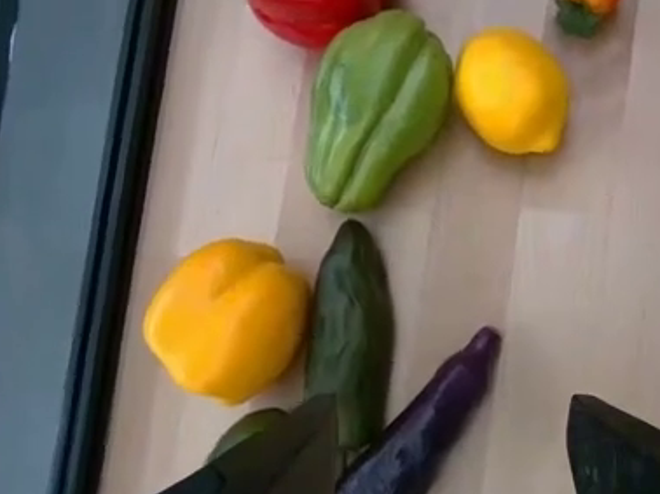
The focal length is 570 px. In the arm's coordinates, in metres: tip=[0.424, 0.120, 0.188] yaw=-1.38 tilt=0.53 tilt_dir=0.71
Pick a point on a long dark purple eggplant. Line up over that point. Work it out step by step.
Long dark purple eggplant: at (386, 484)
Going straight down, the gripper lands at: (535, 391)
Error right in the picture: about -0.071 m
Error up in the picture: about -0.044 m
Picture right, in the arm's axes = (cos(yaw), sin(yaw)) = (cos(-1.38), sin(-1.38)) = (0.190, -0.982)
Picture up, in the arm's axes = (-sin(yaw), cos(yaw)) = (0.982, 0.190)
Move = error right * picture right + error up * picture up = -0.071 * (0.190, -0.982) + (-0.044) * (0.982, 0.190) = (-0.057, 0.061) m
Goal = tip + move = (0.424, 0.120) + (-0.057, 0.061) = (0.367, 0.181) m
Length of the move = sqrt((-0.057)^2 + 0.061^2) = 0.083 m
Lined up to begin with (within 0.02 m)? 0.083 >= 0.02, so no
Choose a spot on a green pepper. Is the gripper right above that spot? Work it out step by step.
Green pepper: at (386, 70)
Going straight down, the gripper lands at: (535, 391)
Error right in the picture: about -0.061 m
Error up in the picture: about 0.156 m
Picture right, in the arm's axes = (cos(yaw), sin(yaw)) = (cos(-1.38), sin(-1.38)) = (0.190, -0.982)
Picture up, in the arm's axes = (-sin(yaw), cos(yaw)) = (0.982, 0.190)
Move = error right * picture right + error up * picture up = -0.061 * (0.190, -0.982) + 0.156 * (0.982, 0.190) = (0.142, 0.090) m
Goal = tip + move = (0.424, 0.120) + (0.142, 0.090) = (0.566, 0.210) m
Length of the move = sqrt(0.142^2 + 0.090^2) = 0.168 m
Lined up (within 0.02 m)? 0.168 >= 0.02, so no
